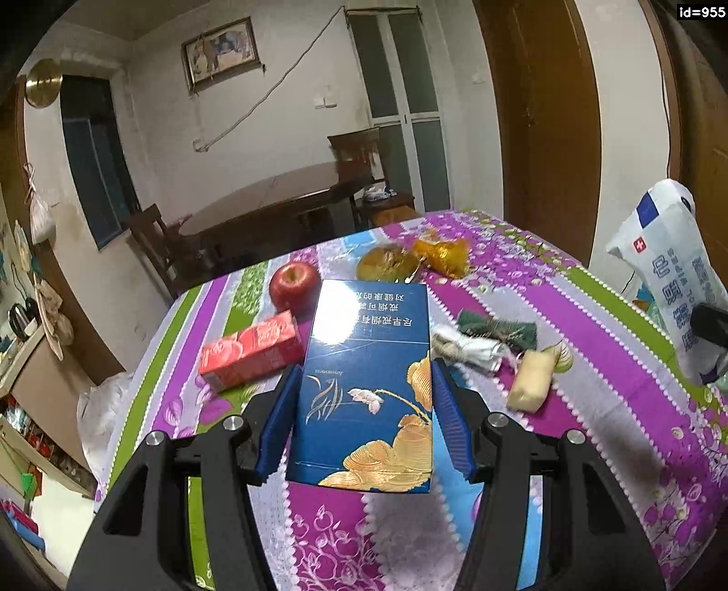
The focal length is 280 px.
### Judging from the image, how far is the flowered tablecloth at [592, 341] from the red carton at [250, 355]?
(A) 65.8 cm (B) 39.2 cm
(B)

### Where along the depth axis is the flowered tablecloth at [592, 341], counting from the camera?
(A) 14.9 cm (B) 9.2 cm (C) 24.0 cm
(C)

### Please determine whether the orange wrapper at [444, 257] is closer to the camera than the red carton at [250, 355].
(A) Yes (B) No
(B)

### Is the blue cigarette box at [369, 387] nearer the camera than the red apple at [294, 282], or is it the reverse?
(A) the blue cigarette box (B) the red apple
(A)

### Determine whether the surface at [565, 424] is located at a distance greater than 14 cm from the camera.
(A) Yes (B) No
(A)

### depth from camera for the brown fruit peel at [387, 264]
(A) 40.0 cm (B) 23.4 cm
(A)

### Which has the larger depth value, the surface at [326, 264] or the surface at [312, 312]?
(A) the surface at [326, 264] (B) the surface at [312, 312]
(A)

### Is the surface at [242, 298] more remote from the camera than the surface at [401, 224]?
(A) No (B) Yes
(A)

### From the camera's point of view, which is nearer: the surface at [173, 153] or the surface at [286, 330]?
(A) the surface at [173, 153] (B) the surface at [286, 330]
(B)

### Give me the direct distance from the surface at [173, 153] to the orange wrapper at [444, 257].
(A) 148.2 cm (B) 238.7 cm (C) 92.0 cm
(B)

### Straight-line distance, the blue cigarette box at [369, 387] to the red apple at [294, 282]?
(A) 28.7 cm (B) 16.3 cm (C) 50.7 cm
(A)

